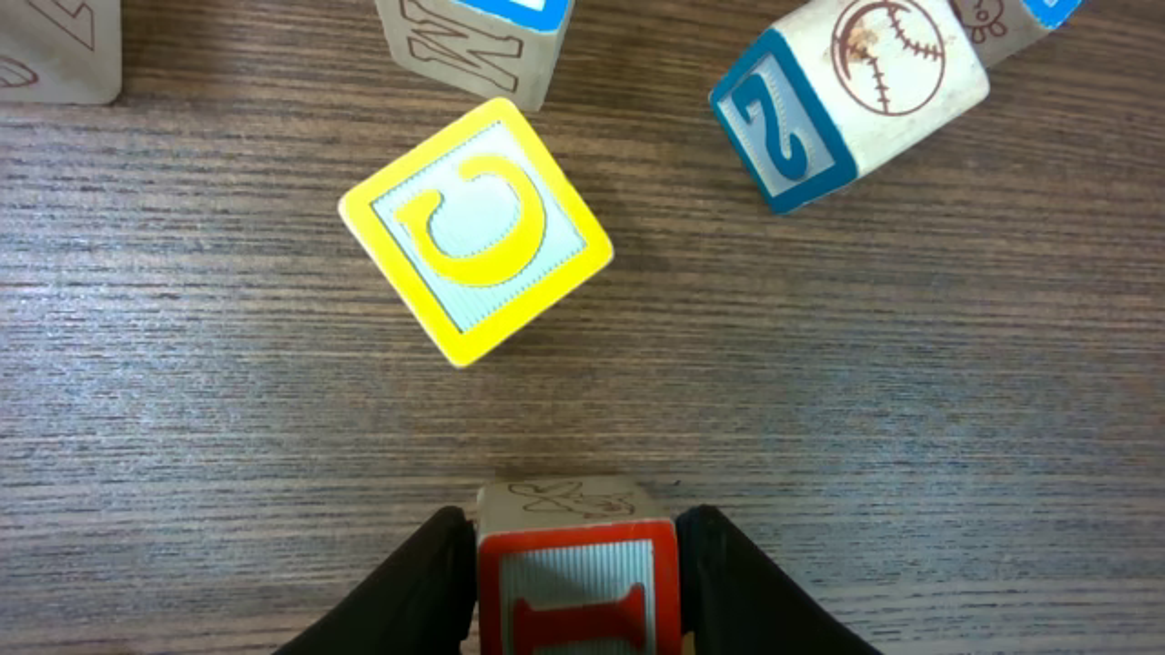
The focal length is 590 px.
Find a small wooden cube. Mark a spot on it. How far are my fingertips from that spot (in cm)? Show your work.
Where the fingertips would meet: pixel (578, 538), depth ≈ 9.5 cm
Small wooden cube: pixel (576, 535), depth ≈ 7.9 cm
Ahead = object depth - fingertip depth = 7.9 - 9.5 = -1.6 cm
Right of the fingertips ≈ 0.0 cm
Down from the fingertips ≈ -0.6 cm
Straight-line distance = √(ahead² + right² + down²) = √((-1.6)² + 0.0² + (-0.6)²) = 1.7 cm
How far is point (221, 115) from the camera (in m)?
0.112
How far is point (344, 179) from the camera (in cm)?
11.5
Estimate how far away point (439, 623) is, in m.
0.076
